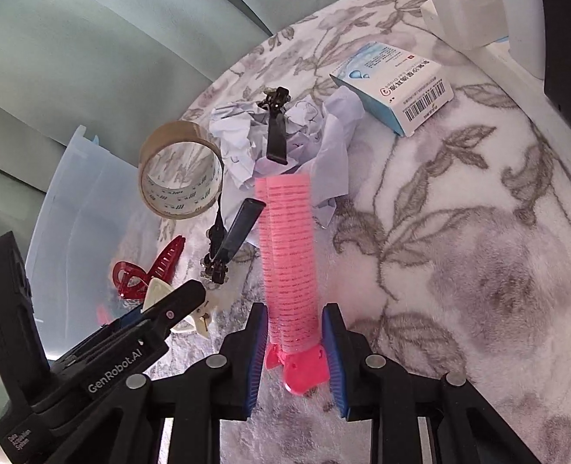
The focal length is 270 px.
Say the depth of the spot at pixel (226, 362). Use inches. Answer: 3.0 in.
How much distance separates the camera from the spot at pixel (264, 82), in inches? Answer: 11.0 in.
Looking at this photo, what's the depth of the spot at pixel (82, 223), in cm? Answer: 24.3 cm.
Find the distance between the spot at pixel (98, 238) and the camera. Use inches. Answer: 10.2 in.
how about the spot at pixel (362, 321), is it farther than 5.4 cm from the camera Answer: Yes.
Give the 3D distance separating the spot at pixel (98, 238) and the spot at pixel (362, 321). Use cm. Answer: 29.3 cm.
